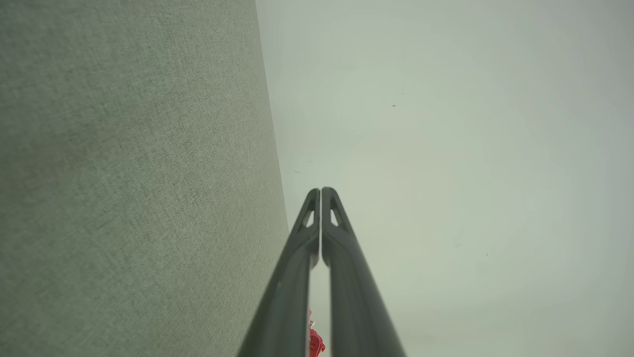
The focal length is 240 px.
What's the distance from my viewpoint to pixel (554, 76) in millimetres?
Around 376 mm.
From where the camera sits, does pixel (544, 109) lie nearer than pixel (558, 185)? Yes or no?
yes
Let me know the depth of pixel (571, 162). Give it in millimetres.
Its depth is about 435 mm.
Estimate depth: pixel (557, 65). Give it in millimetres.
Looks like 370 mm.
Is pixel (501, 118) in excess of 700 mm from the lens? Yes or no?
no
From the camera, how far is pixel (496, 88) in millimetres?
It's 398 mm away.
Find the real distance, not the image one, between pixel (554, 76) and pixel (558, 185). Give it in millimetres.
I'd say 218 mm.
